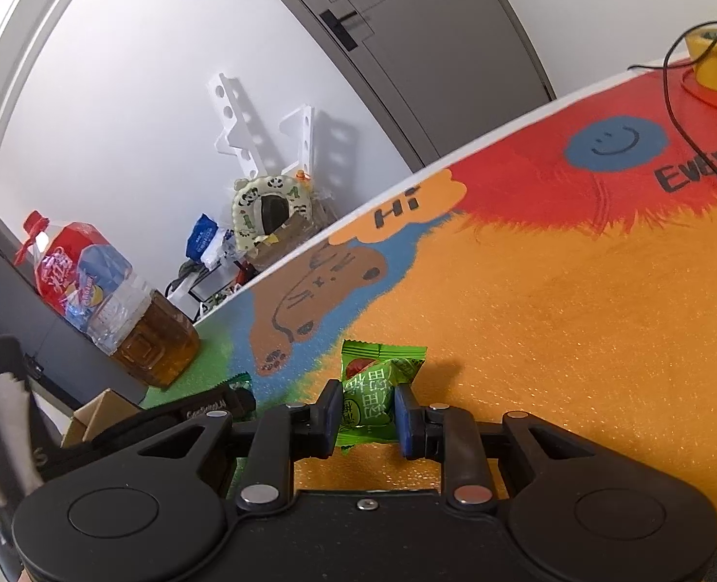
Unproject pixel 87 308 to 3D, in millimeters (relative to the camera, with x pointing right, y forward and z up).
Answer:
(-322, 344, -17)

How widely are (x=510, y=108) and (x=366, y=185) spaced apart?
0.838 m

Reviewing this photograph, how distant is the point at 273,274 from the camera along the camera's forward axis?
17.30 inches

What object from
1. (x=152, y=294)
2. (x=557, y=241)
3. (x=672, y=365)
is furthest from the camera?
(x=152, y=294)

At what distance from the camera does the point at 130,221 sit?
1.906m

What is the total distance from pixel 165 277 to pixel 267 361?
2228 mm

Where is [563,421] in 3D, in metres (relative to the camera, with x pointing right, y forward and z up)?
(0.086, 0.129, -0.054)

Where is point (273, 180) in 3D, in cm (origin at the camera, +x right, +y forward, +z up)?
(-35.5, 144.6, 46.2)

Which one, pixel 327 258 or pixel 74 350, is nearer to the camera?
pixel 327 258

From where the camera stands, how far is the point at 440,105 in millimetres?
1522

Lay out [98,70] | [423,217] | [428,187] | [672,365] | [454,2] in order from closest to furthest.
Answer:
[672,365], [423,217], [428,187], [454,2], [98,70]

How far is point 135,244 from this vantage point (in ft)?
6.603

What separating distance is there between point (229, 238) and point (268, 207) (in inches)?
10.54

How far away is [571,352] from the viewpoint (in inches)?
5.78

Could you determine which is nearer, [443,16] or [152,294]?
[152,294]

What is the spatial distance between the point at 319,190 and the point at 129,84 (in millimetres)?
1214

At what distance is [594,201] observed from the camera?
19.6 cm

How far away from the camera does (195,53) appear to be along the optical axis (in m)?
1.336

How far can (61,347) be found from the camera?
7.088 ft

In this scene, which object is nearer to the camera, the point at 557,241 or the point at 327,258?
the point at 557,241

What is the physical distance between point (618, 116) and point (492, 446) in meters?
0.313

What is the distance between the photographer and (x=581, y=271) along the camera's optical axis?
17.2cm

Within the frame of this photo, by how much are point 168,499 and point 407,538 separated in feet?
0.135
